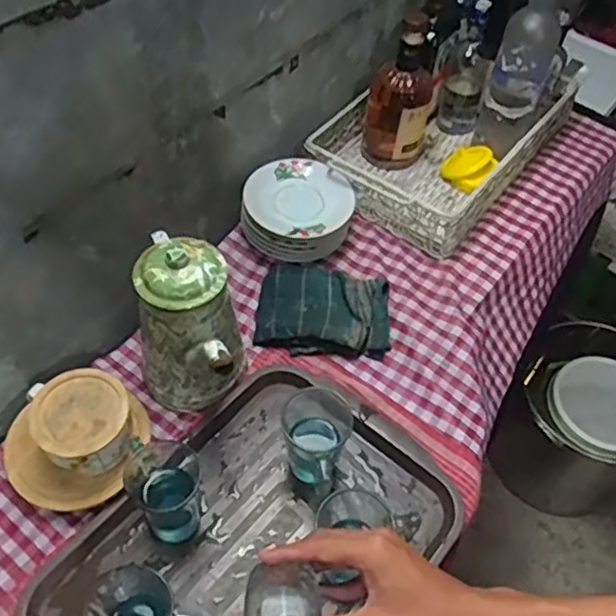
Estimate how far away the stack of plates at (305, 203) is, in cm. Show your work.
Edges: (241, 209), (355, 209)
Physical size ≈ 15.9 cm
Apparent size = 355 - 241 = 114 px
Focal length ≈ 660 px
Distance = focal length × physical size / apparent size = 660 × 15.9 / 114 = 92.1 cm
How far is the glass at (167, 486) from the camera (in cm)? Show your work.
Edges: (164, 440), (164, 542)
Physical size ≈ 10.7 cm
Apparent size = 542 - 440 = 102 px
Distance = focal length × physical size / apparent size = 660 × 10.7 / 102 = 69.2 cm
